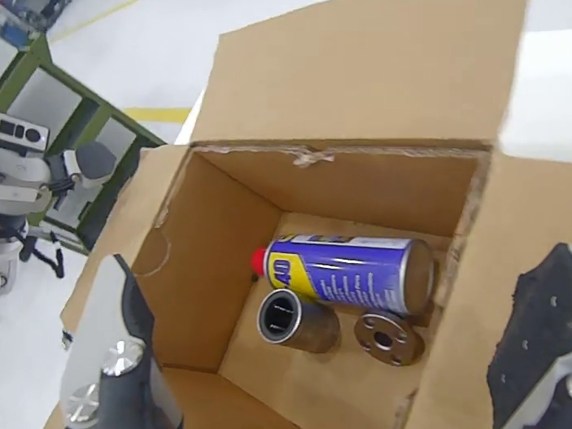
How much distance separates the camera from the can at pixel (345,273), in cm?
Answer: I'd say 34.3 cm.
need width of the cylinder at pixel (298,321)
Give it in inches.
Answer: The cylinder at pixel (298,321): about 1.8 in.
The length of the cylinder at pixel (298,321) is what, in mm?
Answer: Best guess, 82 mm.
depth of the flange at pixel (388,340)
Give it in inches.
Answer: The flange at pixel (388,340) sits about 13.6 in away.
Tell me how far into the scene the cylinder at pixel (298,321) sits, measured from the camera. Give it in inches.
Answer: 13.6 in from the camera.
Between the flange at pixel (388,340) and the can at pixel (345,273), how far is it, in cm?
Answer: Approximately 7.2 cm.
